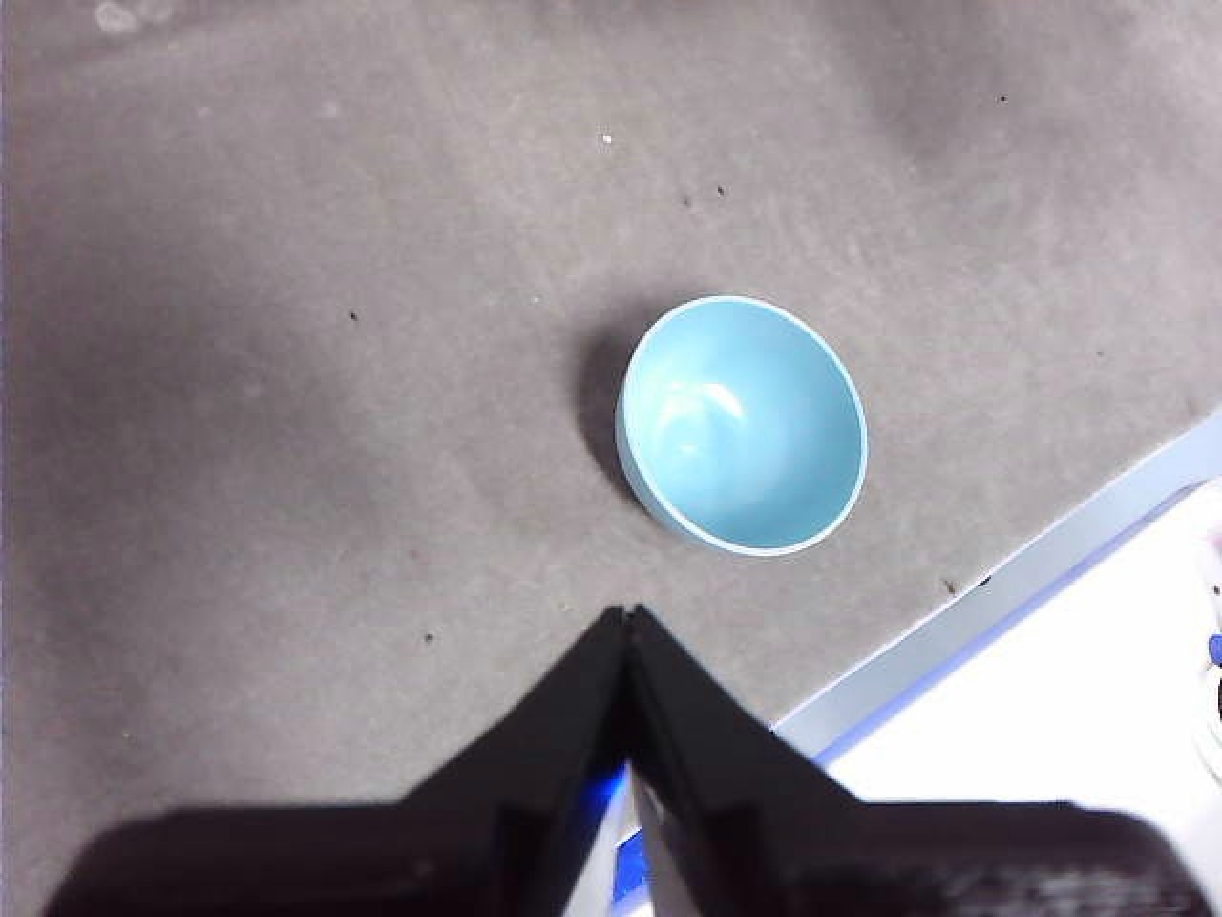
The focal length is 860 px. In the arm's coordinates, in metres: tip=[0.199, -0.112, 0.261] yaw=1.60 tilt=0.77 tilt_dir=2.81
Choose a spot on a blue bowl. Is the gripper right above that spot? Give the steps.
Blue bowl: at (739, 421)
Where the gripper would land: (430, 742)
Gap right in the image ≈ 0.140 m
Gap up in the image ≈ 0.152 m
Image right, in the arm's axes = (cos(yaw), sin(yaw)) = (cos(1.60), sin(1.60)) = (-0.029, 1.000)
Image up, in the arm's axes = (-sin(yaw), cos(yaw)) = (-1.000, -0.029)
Move = gap right × image right + gap up × image up = 0.140 × (-0.029, 1.000) + 0.152 × (-1.000, -0.029) = (-0.156, 0.136) m
Goal = tip + move = (0.199, -0.112) + (-0.156, 0.136) = (0.043, 0.024) m
Length of the move = √((-0.156)² + 0.136²) = 0.207 m
Lined up (within 0.02 m)? 0.207 ≥ 0.02, so no
